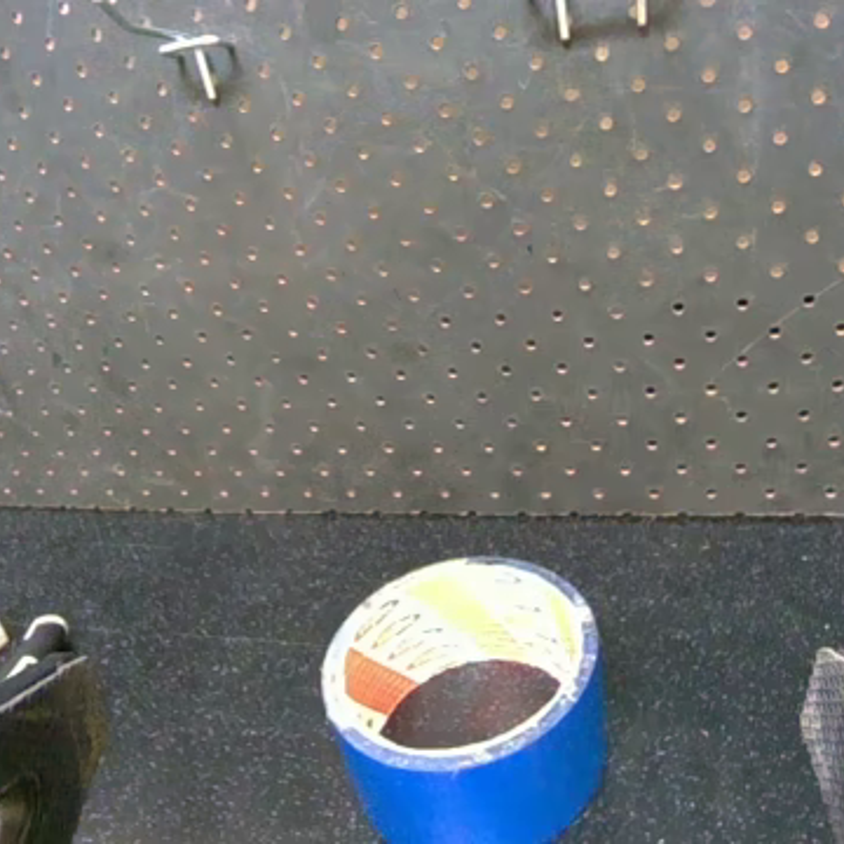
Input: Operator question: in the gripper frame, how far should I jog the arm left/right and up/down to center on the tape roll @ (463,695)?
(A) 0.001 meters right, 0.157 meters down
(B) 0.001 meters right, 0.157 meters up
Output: (A)
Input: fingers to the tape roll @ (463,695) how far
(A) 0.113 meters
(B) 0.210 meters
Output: (B)
